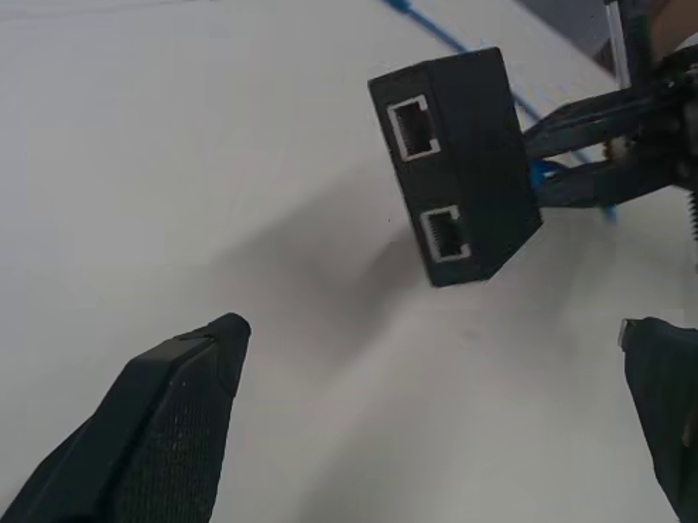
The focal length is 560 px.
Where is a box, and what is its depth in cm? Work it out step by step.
Location: (459, 160)
Edges: (432, 59), (489, 278)
Apparent size = √((489 - 432)² + (278 - 59)²) = 226 px
Actual size ≈ 5.8 cm
Distance from the camera = focal length · actual size / apparent size = 560 · 5.8 / 226 = 14.4 cm
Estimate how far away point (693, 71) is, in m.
0.185
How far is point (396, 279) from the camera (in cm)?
22.7
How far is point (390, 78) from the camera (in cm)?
13.8
